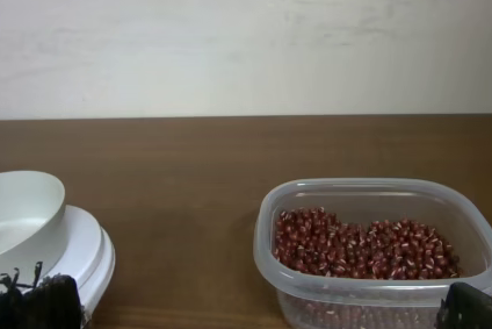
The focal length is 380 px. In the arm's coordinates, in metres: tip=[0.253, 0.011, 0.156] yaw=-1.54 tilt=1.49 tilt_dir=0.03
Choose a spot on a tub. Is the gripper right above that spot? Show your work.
Tub: at (367, 260)
Spot straight below the gripper: below the image
Gap right in the image ≈ 0.065 m
Gap up in the image ≈ 0.127 m
Image right, in the arm's axes = (cos(yaw), sin(yaw)) = (cos(-1.54), sin(-1.54)) = (0.031, -1.000)
Image up, in the arm's axes = (-sin(yaw), cos(yaw)) = (1.000, 0.031)
Move = gap right * image right + gap up * image up = 0.065 * (0.031, -1.000) + 0.127 * (1.000, 0.031) = (0.129, -0.061) m
Goal = tip + move = (0.253, 0.011) + (0.129, -0.061) = (0.382, -0.050) m
Distance to move = sqrt(0.129^2 + (-0.061)^2) = 0.143 m
Lined up (within 0.02 m)? 0.143 >= 0.02, so no
